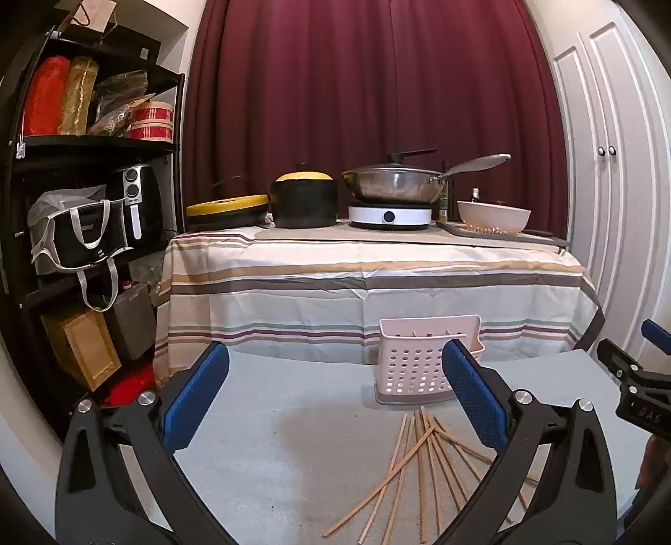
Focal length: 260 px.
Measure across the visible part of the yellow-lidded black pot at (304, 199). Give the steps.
Real size ≈ 20.9 cm
Edges: (271, 199), (337, 199)
Size in the image = 337 − 271 = 66 px
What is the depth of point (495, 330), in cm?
56.9
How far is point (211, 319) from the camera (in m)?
0.683
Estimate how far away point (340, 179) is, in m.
1.040
